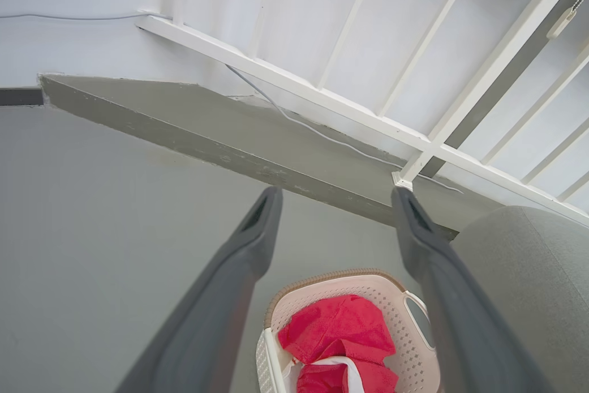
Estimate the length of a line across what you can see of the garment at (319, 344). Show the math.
Real span ≈ 20.4 cm
Edge pixels: (280, 344), (393, 344)
Apparent span = 393 - 280 = 113 px
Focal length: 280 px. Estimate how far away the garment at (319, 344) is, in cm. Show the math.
Depth = focal length × real span / apparent span = 280 × 20.4 / 113 = 50.5 cm
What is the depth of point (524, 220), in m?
0.591
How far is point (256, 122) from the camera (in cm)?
85.9
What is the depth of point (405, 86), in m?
1.001
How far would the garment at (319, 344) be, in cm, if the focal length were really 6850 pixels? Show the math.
Depth = focal length × real span / apparent span = 6850 × 20.4 / 113 = 1236.6 cm
